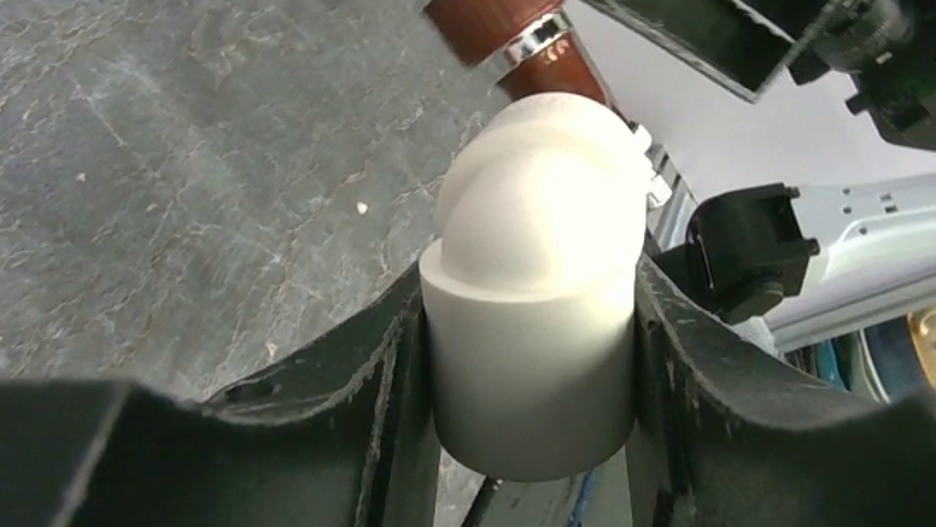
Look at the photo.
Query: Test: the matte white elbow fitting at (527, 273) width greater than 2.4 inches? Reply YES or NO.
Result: NO.
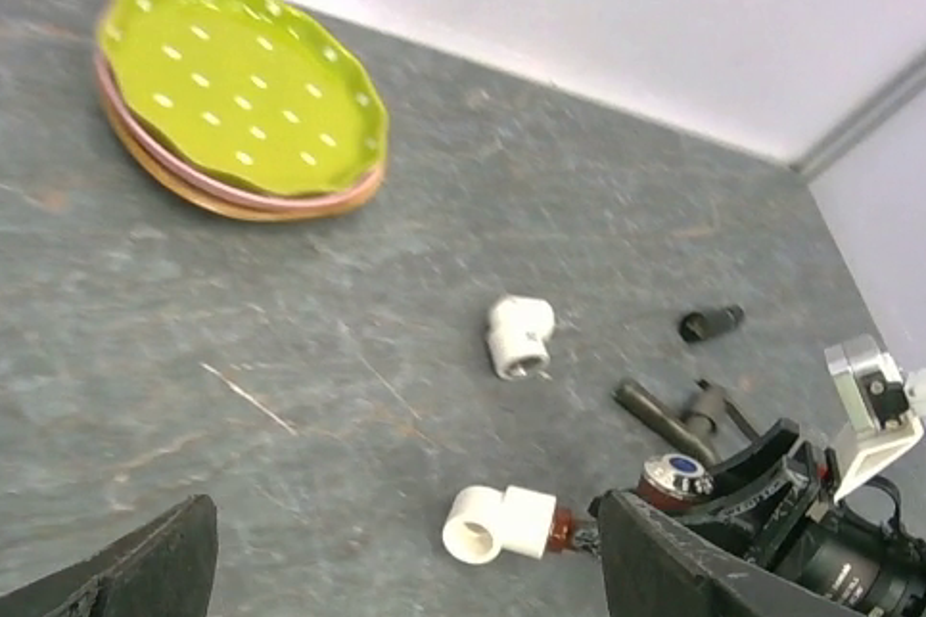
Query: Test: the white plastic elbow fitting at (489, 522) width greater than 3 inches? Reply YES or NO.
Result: NO.
